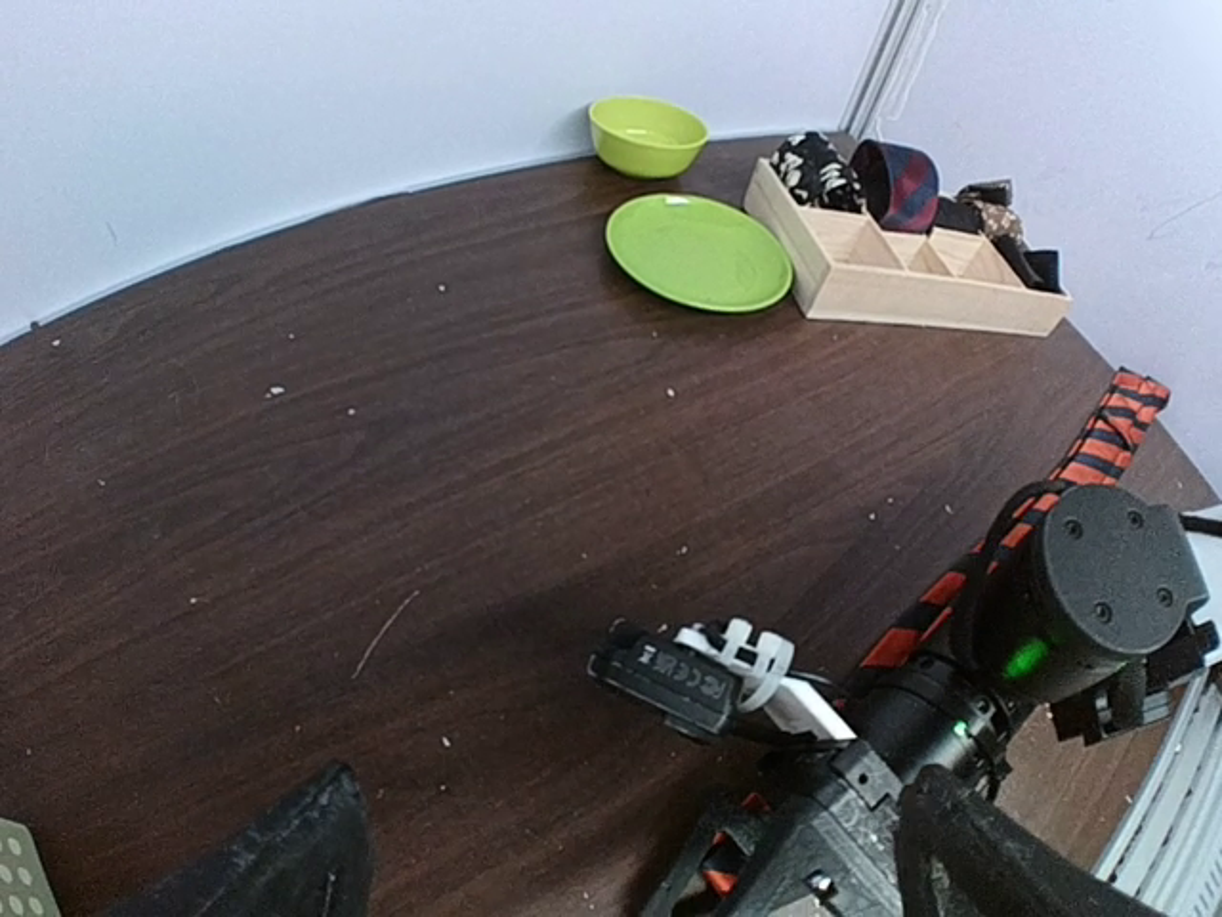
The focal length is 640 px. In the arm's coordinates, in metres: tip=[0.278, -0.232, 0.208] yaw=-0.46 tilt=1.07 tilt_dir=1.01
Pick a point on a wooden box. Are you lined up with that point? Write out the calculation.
Wooden box: pixel (860, 272)
Spot straight below the gripper: (555, 858)
Error right in the picture ≈ 0.197 m
Error up in the picture ≈ 0.382 m
Picture right, in the arm's axes = (cos(yaw), sin(yaw)) = (cos(-0.46), sin(-0.46)) = (0.896, -0.444)
Picture up, in the arm's axes = (-sin(yaw), cos(yaw)) = (0.444, 0.896)
Move = error right × picture right + error up × picture up = 0.197 × (0.896, -0.444) + 0.382 × (0.444, 0.896) = (0.346, 0.255) m
New position = tip + move = (0.278, -0.232) + (0.346, 0.255) = (0.624, 0.023) m
Distance to move = √(0.346² + 0.255²) = 0.430 m
Lined up (within 0.02 m)? 0.430 ≥ 0.02, so no
